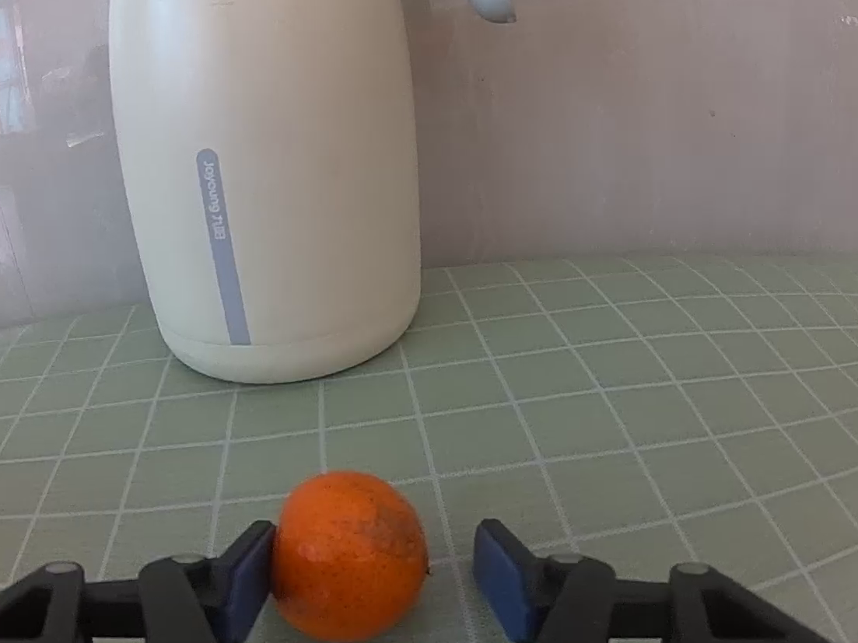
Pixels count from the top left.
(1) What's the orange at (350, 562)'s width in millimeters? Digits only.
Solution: 36
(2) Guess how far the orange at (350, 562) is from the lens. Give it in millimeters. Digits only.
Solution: 123
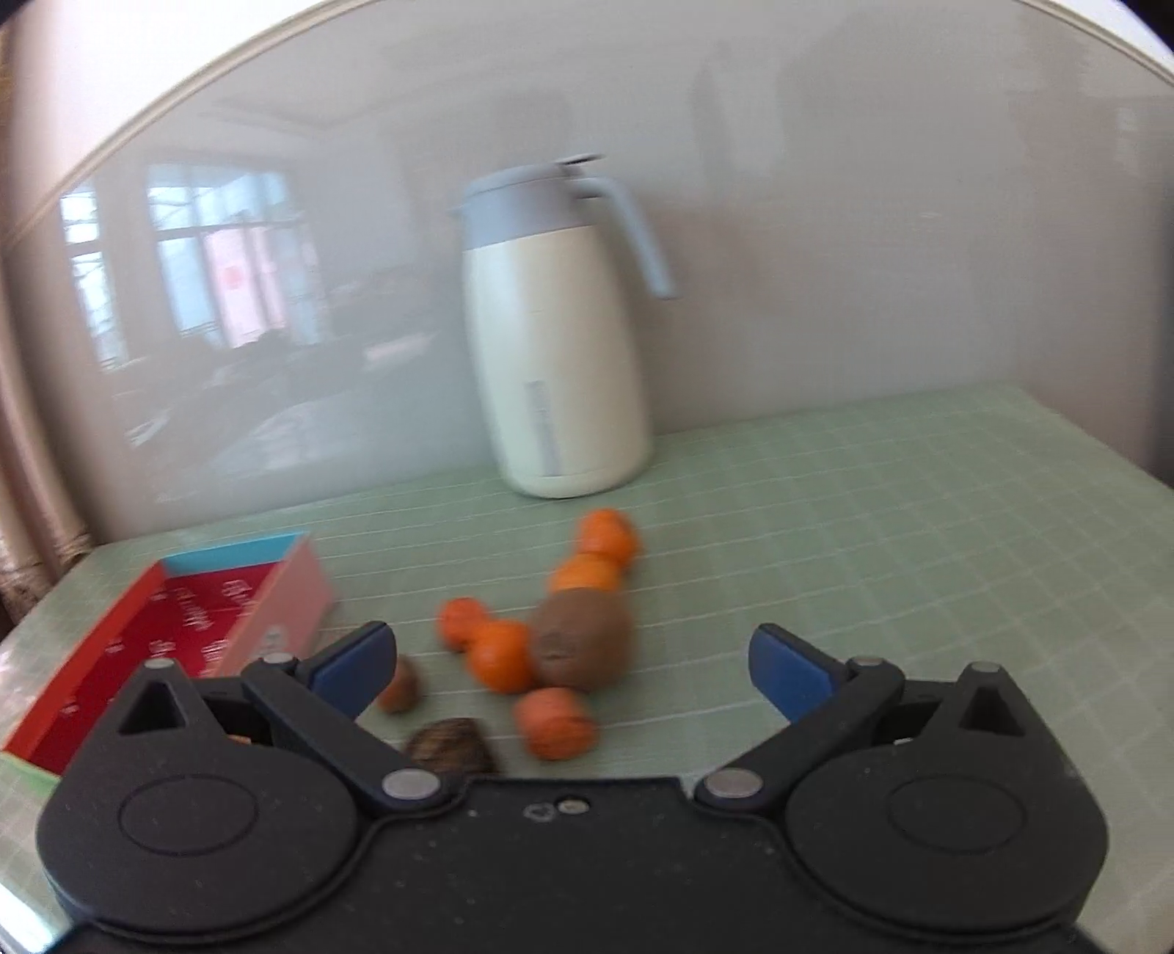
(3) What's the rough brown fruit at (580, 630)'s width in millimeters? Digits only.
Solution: 46
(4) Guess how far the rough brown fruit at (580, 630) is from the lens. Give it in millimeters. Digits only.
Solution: 227
